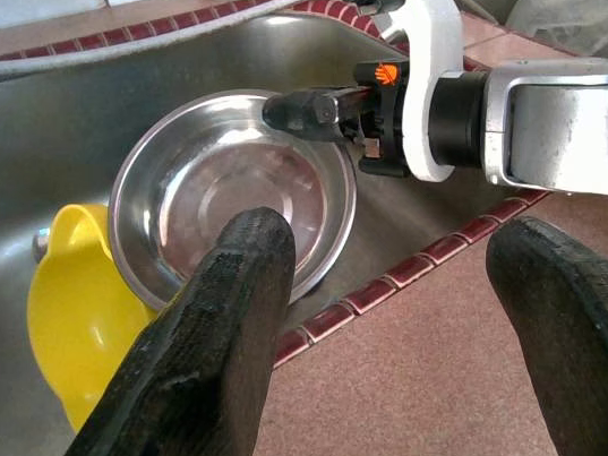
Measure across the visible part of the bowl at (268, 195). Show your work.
True span ≈ 14.6 cm
Opposite edges: (110, 205), (355, 190)
Span in the image = √((355 - 110)² + (205 - 190)²) = 245 px
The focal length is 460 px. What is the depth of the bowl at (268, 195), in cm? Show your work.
Distance from the camera = focal length × true span / span in the image = 460 × 14.6 / 245 = 27.4 cm
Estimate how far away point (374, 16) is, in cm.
21.8
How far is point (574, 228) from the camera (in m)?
0.199
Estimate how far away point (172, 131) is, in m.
0.293
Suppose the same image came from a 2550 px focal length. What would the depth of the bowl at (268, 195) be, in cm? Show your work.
Distance from the camera = focal length × true span / span in the image = 2550 × 14.6 / 245 = 152.0 cm
